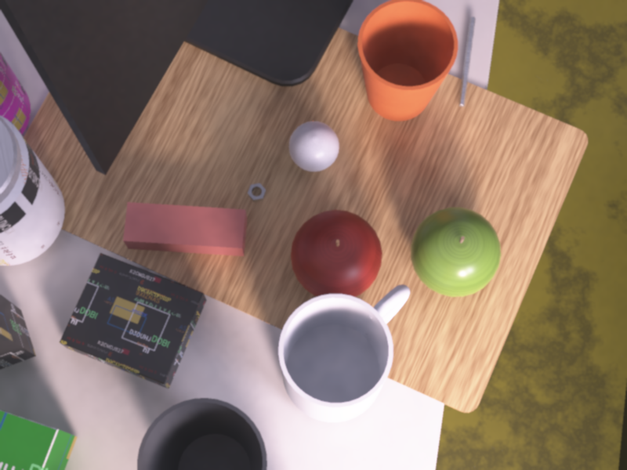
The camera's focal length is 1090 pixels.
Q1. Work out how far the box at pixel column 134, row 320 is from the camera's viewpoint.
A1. Its depth is about 825 mm.

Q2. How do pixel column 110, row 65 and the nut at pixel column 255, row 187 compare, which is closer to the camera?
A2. Pixel column 110, row 65, it seems.

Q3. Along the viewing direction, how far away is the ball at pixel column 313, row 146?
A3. Maybe 849 mm.

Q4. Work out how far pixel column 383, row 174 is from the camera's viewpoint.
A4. Roughly 885 mm from the viewpoint.

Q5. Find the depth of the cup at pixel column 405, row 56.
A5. Roughly 893 mm from the viewpoint.

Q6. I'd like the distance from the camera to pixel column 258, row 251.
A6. Depth: 867 mm.

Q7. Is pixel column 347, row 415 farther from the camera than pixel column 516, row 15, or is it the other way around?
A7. My answer is pixel column 516, row 15.

